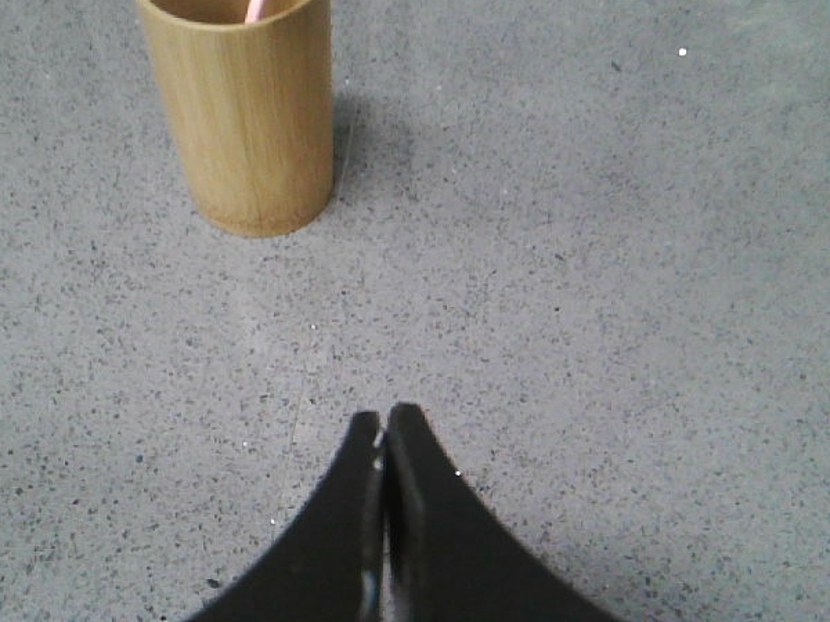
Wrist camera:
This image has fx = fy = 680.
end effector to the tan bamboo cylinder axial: 0.185 metres
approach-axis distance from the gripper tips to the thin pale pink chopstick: 0.228 metres
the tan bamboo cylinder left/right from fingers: 0.060 metres to the left
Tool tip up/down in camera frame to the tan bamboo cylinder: up
